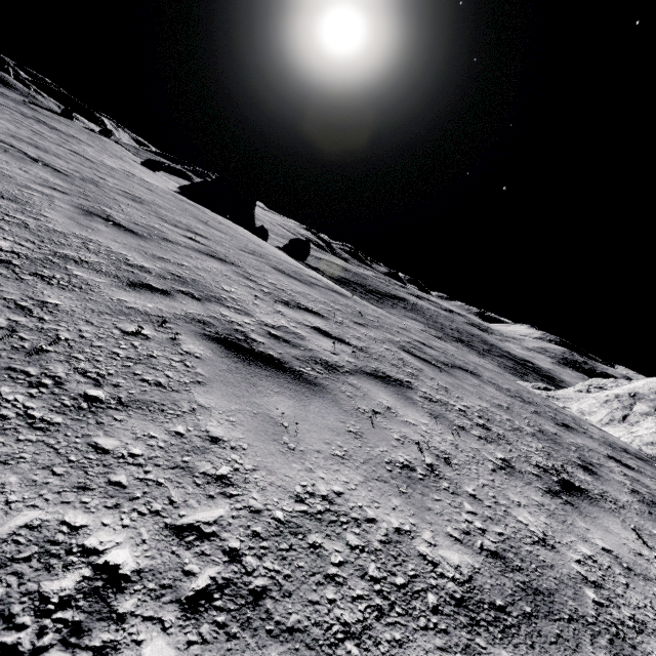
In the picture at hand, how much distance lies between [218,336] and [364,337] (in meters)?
3.16

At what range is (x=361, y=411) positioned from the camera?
9.24 ft

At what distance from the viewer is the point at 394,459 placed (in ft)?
7.63

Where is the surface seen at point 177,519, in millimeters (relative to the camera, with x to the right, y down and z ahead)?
(-572, 728, 1249)

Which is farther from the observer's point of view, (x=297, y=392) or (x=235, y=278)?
(x=235, y=278)

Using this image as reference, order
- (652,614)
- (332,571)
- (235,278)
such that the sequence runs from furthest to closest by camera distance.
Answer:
(235,278) > (652,614) > (332,571)

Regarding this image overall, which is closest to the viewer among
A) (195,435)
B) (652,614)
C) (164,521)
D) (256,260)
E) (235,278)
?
(164,521)

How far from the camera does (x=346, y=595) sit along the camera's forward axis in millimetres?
1265

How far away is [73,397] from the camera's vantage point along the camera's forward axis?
1.58 meters

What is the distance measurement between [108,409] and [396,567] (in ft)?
5.07

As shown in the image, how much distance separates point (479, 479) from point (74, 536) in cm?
263

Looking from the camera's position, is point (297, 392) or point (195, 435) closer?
point (195, 435)

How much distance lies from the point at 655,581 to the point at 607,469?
3.06 metres

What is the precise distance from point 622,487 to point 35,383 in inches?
248

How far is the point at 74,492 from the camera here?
3.85ft

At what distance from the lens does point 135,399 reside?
68.9 inches

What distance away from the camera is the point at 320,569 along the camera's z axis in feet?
4.31

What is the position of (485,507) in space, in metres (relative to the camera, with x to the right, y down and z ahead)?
(1.09, 1.24, 2.27)

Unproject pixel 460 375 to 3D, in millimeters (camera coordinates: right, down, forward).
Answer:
(2626, 943, 6488)

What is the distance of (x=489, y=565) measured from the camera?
1.76 metres

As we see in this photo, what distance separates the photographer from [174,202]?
12742mm

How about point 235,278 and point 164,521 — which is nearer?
point 164,521

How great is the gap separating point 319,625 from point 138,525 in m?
0.72
